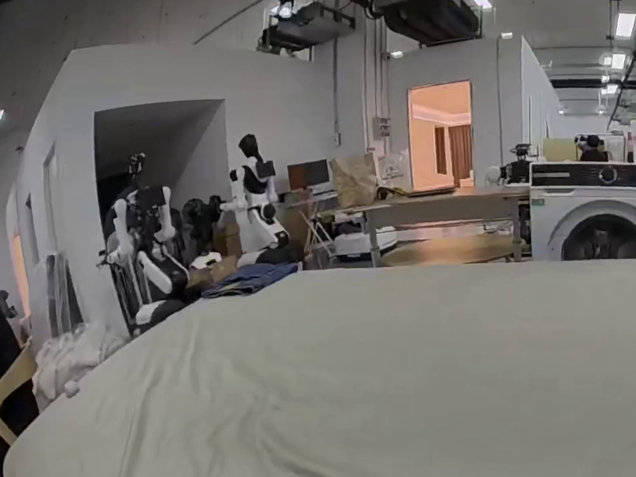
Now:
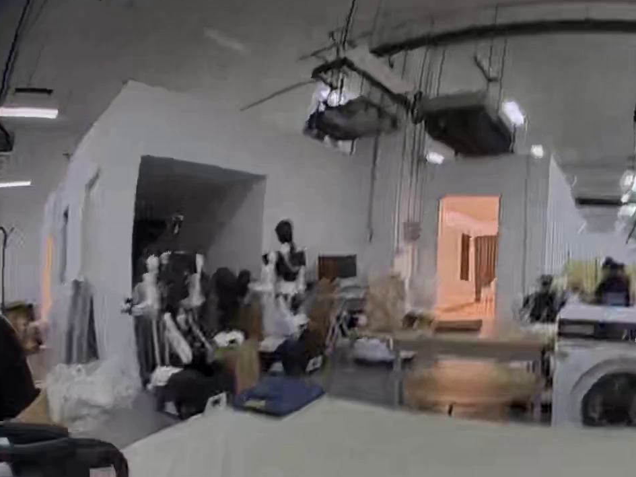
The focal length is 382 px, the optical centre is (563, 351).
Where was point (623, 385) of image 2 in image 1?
[605, 237]
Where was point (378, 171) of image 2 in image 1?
[340, 74]
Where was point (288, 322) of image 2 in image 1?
[264, 234]
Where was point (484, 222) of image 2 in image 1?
[456, 113]
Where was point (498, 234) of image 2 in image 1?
[472, 121]
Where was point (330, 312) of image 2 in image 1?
[305, 218]
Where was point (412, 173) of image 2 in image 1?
[376, 69]
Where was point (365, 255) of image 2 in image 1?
[336, 159]
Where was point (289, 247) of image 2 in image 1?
[256, 159]
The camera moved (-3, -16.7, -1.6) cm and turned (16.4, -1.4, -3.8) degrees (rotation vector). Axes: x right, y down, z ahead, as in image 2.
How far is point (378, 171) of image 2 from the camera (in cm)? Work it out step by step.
Match in image 1: (340, 74)
Lens distortion: too large to triangulate
Depth ≈ 547.1 cm
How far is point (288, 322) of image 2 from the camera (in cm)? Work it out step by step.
Match in image 1: (264, 234)
Lens distortion: too large to triangulate
Depth ≈ 320.5 cm
